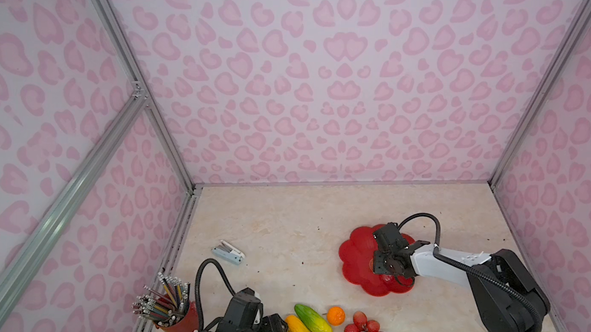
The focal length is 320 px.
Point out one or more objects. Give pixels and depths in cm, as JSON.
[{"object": "bundle of pencils", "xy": [165, 305], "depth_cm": 80.8}]
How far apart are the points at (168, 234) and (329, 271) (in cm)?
60.2
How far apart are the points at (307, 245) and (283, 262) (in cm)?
9.8
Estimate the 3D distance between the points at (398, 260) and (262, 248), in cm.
49.6
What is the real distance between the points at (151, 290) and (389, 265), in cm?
60.2
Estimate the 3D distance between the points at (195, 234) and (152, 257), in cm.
14.8
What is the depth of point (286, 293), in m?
0.954
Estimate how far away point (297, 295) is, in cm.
95.0
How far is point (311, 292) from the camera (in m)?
0.950
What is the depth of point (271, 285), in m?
0.969
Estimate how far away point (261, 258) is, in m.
1.035
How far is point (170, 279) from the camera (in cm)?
80.5
